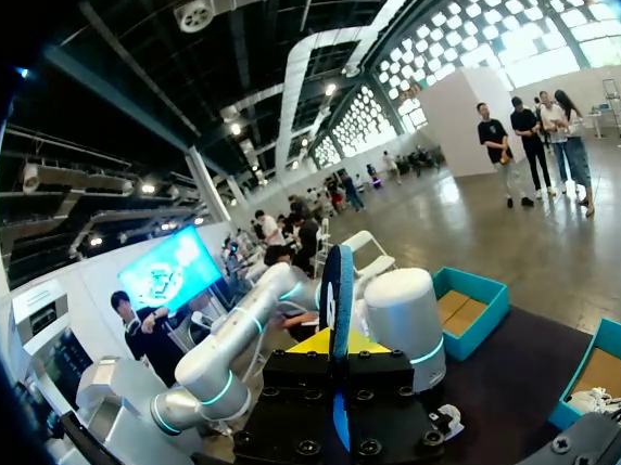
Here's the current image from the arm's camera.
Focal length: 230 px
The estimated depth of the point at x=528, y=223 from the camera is 195.1 centimeters.
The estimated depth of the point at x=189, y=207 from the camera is 723.3 centimeters.
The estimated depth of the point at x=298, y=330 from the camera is 179.3 centimeters.
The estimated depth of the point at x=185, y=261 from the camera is 209.5 centimeters.
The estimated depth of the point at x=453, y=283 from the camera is 90.9 centimeters.
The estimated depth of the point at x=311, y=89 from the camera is 616.2 centimeters.
